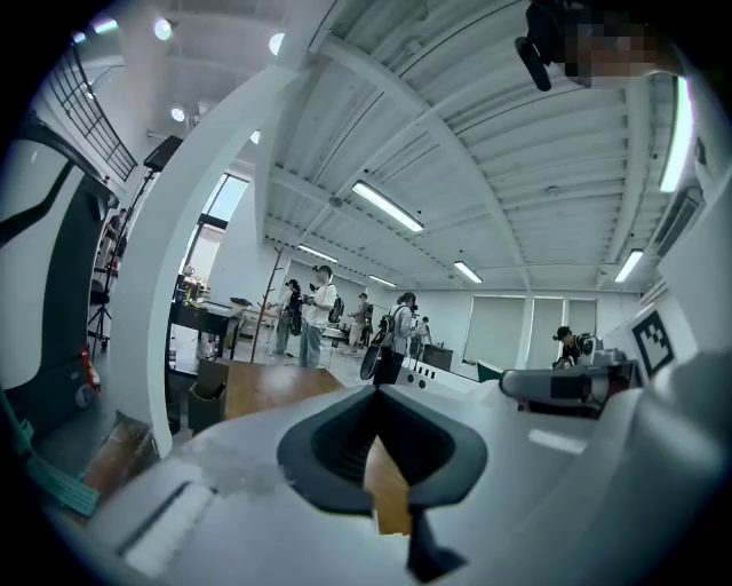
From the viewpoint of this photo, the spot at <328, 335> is 5.8 m away.
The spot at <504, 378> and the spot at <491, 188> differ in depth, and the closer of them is the spot at <504, 378>.
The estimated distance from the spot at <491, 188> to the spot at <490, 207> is 0.2 m.
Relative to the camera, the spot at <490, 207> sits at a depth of 1.7 m.
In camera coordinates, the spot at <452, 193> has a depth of 1.9 m.
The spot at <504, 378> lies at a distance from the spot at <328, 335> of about 6.0 m.
